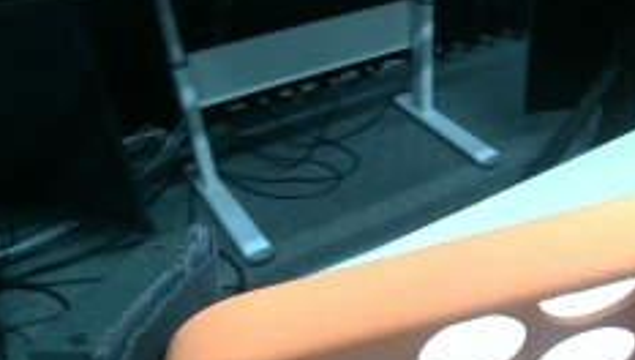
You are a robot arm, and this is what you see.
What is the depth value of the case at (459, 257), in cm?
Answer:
6
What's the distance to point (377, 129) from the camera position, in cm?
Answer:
193
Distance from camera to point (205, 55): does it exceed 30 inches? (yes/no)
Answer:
Yes.
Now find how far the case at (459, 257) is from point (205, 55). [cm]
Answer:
158
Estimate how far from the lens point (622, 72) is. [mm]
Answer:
1504
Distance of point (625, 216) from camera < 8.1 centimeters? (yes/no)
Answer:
Yes.
